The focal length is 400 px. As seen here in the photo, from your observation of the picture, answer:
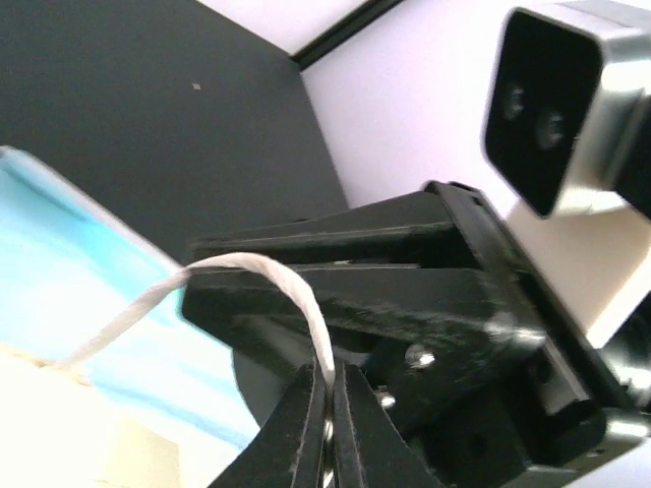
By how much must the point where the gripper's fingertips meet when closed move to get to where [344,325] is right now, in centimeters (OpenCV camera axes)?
(0.4, -1.4, 0.0)

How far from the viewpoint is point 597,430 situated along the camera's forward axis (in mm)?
84

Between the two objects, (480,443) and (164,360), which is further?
(164,360)

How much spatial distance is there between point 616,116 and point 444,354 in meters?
0.062

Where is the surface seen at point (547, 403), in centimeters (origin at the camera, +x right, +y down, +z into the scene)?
(5.3, 3.8, 9.5)

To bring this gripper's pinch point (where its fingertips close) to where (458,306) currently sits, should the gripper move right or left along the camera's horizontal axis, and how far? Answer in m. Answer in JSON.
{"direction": "right", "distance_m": 0.030}

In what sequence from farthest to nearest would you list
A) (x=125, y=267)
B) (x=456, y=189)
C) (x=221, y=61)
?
(x=221, y=61) → (x=125, y=267) → (x=456, y=189)

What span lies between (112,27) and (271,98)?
270 millimetres

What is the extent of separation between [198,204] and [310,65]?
525 millimetres

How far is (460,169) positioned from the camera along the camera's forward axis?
0.707 meters

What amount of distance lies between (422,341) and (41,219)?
1.038 feet

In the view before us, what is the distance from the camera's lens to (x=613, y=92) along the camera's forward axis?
76 millimetres

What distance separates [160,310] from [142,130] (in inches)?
7.49

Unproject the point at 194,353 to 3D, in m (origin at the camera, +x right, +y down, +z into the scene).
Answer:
(-0.121, 0.099, 0.366)

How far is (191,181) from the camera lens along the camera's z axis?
17.48 inches

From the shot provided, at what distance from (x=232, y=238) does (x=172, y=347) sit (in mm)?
278

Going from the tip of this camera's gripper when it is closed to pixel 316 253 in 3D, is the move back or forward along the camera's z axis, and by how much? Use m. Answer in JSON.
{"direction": "forward", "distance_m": 0.019}

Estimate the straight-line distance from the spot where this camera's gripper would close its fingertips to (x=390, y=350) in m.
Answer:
0.024

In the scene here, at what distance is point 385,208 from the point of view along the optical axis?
12.6 centimetres

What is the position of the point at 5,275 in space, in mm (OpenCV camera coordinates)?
(-219, 20, 269)

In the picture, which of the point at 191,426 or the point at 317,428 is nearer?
the point at 317,428

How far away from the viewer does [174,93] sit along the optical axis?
1.531 feet

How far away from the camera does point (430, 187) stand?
0.456ft

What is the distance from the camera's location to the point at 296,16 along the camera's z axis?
0.709 meters

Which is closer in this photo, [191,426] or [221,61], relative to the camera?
[191,426]

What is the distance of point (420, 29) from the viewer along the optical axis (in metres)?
0.721

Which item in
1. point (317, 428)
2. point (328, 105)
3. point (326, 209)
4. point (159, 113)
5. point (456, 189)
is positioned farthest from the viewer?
point (328, 105)
